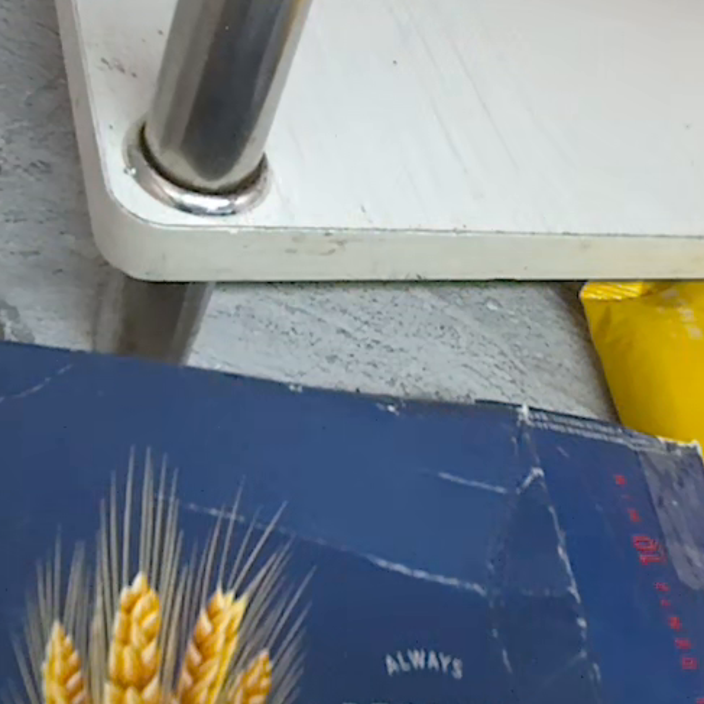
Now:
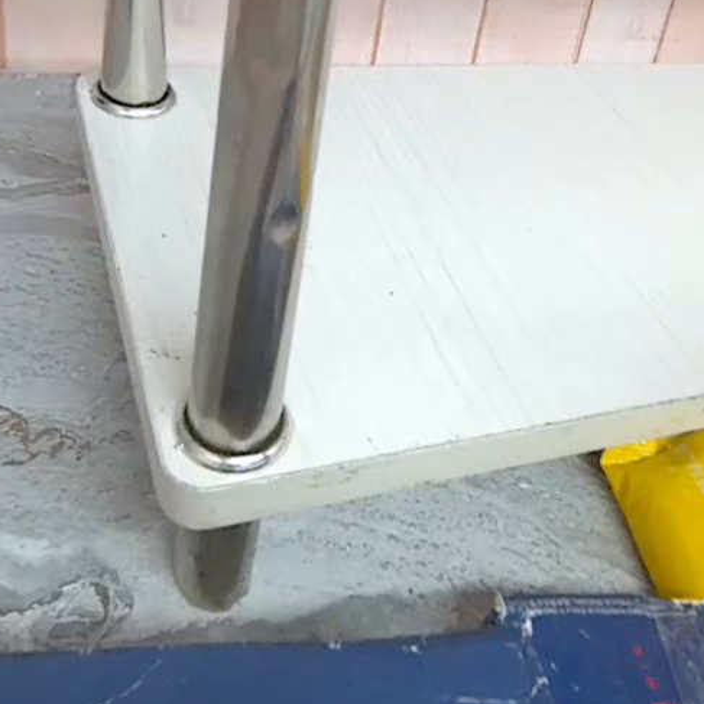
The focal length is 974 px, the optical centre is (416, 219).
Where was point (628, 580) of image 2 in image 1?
[597, 417]
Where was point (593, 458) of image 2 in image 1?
[572, 291]
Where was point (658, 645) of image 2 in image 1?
[641, 478]
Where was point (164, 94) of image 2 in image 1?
out of view
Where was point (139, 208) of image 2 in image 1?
out of view
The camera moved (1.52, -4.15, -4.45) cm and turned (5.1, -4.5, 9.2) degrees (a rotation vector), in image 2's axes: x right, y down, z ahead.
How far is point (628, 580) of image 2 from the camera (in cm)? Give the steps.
Match in image 1: (597, 417)
Lens distortion: small, but non-square pixels can throw off triangulation
Estimated depth ≈ 31.8 cm
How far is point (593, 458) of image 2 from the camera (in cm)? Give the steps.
Match in image 1: (572, 291)
Lens distortion: small, but non-square pixels can throw off triangulation
Estimated depth ≈ 35.6 cm
